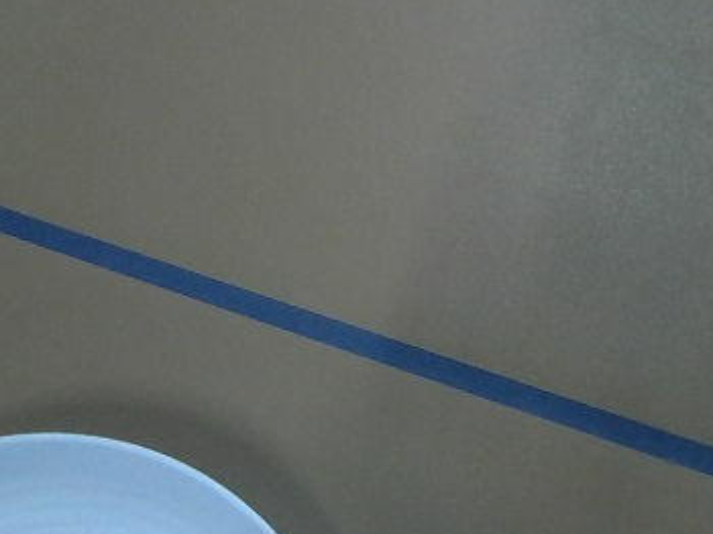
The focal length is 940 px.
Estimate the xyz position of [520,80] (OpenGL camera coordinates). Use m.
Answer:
(0.066, 0.075, -0.374)

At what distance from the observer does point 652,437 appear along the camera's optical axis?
0.332 m

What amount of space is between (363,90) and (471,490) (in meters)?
0.163

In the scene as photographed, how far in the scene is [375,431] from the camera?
0.349m

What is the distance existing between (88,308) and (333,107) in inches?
4.86

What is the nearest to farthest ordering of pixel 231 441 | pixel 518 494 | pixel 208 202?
pixel 518 494
pixel 231 441
pixel 208 202

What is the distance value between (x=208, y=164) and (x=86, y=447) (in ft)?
0.388

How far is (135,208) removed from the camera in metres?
0.384

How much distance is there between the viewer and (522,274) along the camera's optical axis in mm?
355

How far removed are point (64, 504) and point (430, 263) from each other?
6.19 inches

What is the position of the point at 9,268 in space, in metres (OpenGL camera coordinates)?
(-0.135, 0.000, -0.386)

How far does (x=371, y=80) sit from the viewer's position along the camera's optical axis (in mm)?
384

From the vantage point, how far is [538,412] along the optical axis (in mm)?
341

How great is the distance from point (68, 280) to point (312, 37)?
0.137m

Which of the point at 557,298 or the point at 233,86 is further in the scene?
the point at 233,86

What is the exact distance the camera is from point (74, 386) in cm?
37.0

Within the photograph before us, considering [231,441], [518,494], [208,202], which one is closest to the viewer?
[518,494]

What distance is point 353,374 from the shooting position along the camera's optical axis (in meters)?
0.356

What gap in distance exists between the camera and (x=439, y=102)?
37.7 cm

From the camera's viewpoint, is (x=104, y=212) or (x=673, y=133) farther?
(x=104, y=212)

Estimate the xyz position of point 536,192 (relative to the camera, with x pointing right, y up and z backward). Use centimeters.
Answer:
(7.0, 2.9, -36.2)

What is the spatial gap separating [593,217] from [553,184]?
0.067 ft
